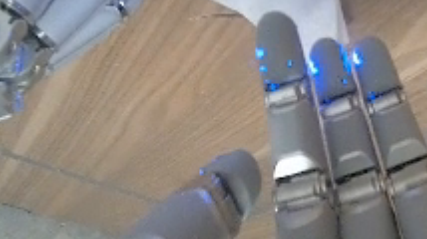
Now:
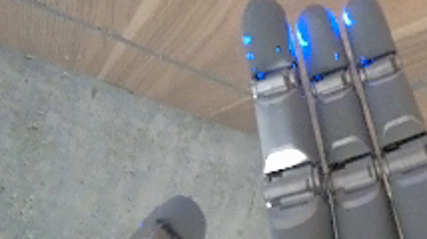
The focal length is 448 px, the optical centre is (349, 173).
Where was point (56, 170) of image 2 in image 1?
out of view
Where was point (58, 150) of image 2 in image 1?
out of view
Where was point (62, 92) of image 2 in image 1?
out of view
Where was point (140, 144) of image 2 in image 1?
out of view
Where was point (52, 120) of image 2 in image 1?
out of view
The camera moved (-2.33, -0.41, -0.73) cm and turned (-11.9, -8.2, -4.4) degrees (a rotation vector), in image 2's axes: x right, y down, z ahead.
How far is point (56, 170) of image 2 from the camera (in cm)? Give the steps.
Match in image 1: out of view, so can't triangulate
Depth by eye ≈ 71.4 cm
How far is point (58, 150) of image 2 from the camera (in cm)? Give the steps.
Match in image 1: out of view, so can't triangulate
Depth by eye ≈ 71.8 cm
